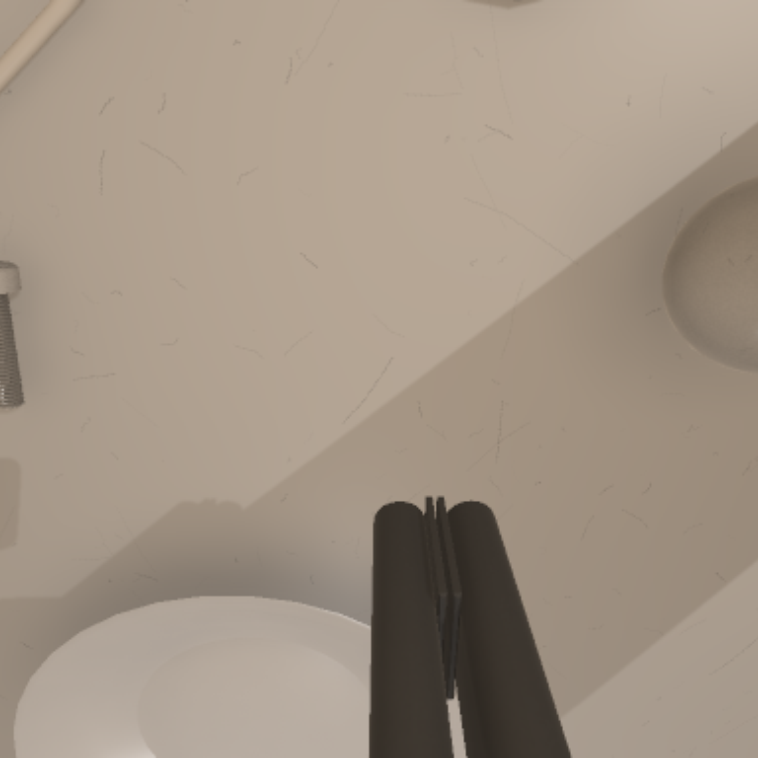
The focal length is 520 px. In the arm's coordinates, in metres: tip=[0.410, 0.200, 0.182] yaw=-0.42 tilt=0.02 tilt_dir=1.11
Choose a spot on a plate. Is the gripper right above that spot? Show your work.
Plate: at (208, 685)
Spot straight below the gripper: (408, 373)
Gap right in the image ~ -0.089 m
Gap up in the image ~ -0.153 m
Image right, in the arm's axes = (cos(yaw), sin(yaw)) = (cos(-0.42), sin(-0.42)) = (0.913, -0.408)
Image up, in the arm's axes = (-sin(yaw), cos(yaw)) = (0.408, 0.913)
Move = gap right * image right + gap up * image up = -0.089 * (0.913, -0.408) + (-0.153) * (0.408, 0.913) = (-0.144, -0.103) m
New position = tip + move = (0.410, 0.200) + (-0.144, -0.103) = (0.266, 0.097) m
Distance to move = sqrt((-0.144)**2 + (-0.103)**2) = 0.177 m
Lined up (within 0.02 m)? 0.177 >= 0.02, so no
